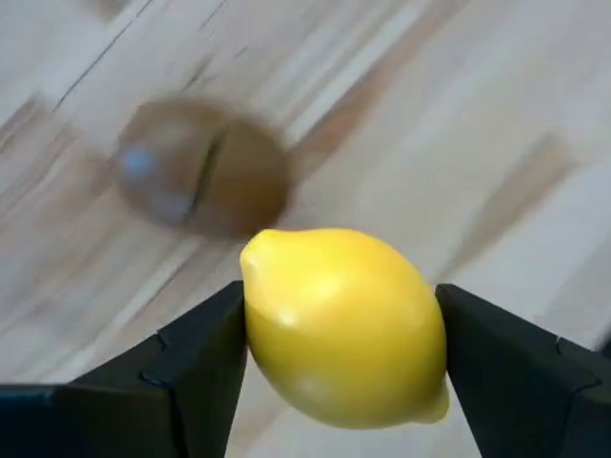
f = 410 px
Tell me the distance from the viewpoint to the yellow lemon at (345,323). Looks like 82 millimeters.
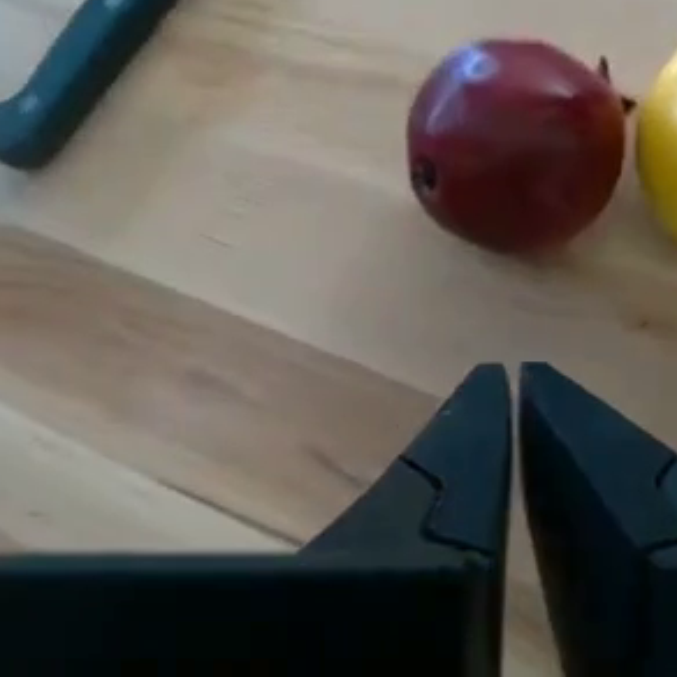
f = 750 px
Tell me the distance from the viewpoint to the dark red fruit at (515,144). Looks like 151 millimeters.
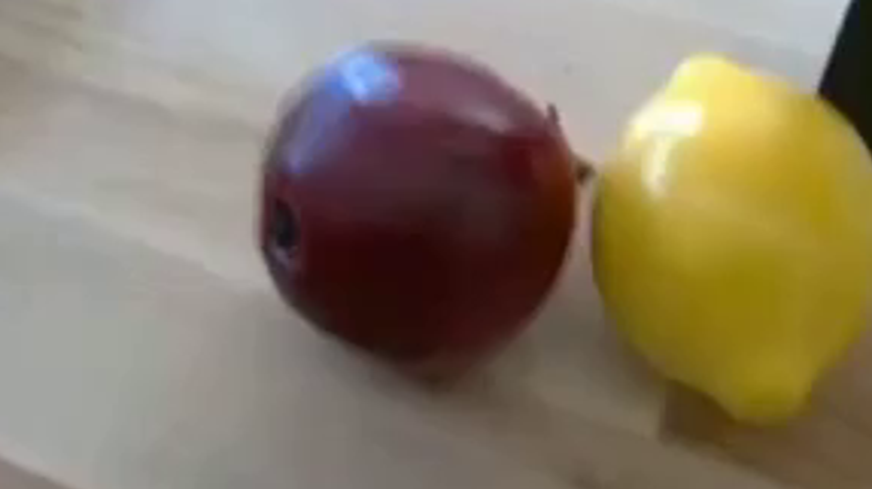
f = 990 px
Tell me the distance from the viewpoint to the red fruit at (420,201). Looks like 136 millimeters.
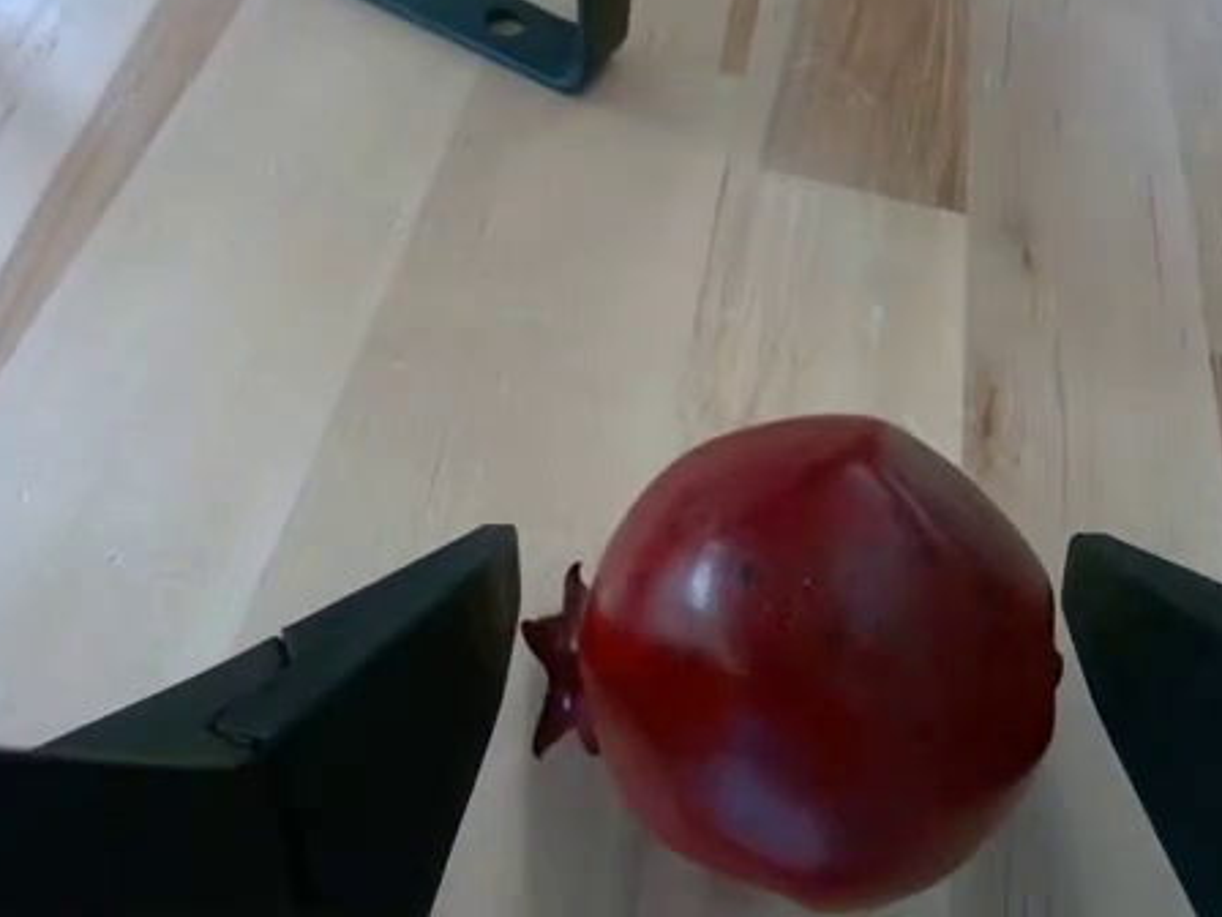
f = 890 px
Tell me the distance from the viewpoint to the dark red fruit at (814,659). Looks like 74 millimeters.
